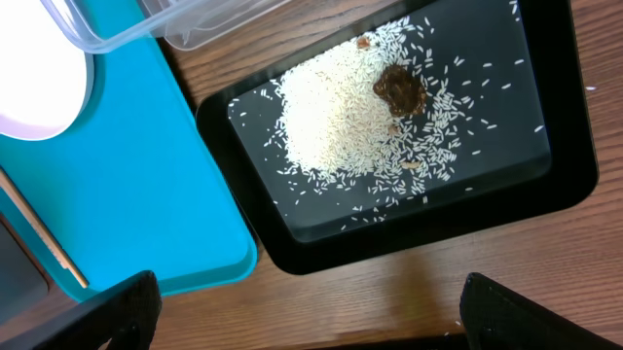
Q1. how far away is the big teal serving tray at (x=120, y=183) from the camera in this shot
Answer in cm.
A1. 35.1

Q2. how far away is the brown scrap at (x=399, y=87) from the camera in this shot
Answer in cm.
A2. 24.0

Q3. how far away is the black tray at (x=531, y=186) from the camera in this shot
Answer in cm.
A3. 26.9

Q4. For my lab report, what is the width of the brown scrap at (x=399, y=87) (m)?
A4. 0.030

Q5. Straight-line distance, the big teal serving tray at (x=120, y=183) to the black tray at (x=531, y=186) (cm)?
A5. 41.0

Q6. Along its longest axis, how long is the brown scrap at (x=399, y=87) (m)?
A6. 0.045

